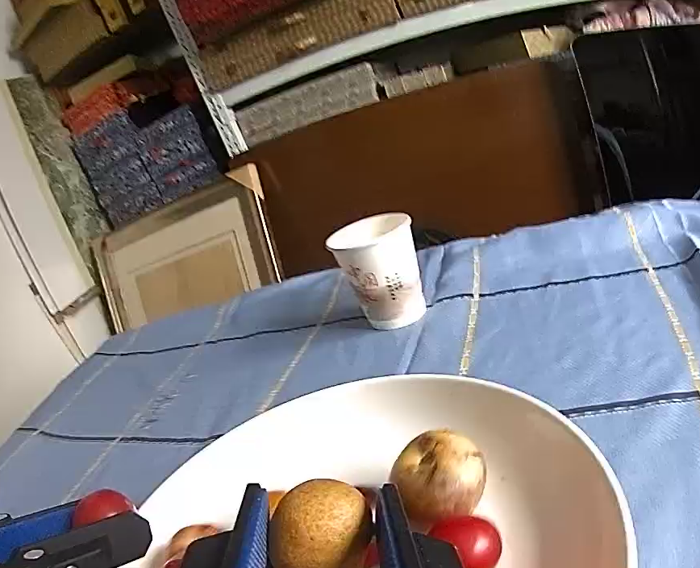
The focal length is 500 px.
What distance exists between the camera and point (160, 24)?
55.17 inches

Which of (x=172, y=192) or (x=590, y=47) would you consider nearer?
(x=590, y=47)

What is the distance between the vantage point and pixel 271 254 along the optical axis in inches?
51.92

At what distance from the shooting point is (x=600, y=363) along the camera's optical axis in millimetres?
289

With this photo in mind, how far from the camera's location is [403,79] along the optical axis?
118.7 cm

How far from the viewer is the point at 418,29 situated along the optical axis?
1077 millimetres

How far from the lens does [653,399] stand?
0.24m

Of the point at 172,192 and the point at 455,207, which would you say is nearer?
the point at 455,207

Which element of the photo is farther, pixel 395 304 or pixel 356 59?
pixel 356 59

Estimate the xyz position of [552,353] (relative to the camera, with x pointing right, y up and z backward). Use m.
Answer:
(0.139, -0.043, -0.317)

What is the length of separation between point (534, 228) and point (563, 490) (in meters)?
0.33

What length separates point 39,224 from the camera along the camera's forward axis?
54.43 inches

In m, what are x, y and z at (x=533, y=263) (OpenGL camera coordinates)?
(0.169, 0.024, -0.439)

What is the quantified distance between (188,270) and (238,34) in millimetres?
688

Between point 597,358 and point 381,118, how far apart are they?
1000mm

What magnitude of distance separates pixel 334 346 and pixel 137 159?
1.34m

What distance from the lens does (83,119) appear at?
1.48 meters

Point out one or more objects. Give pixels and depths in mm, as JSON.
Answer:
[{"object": "round tan-brown fruit", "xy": [321, 544], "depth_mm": 106}]
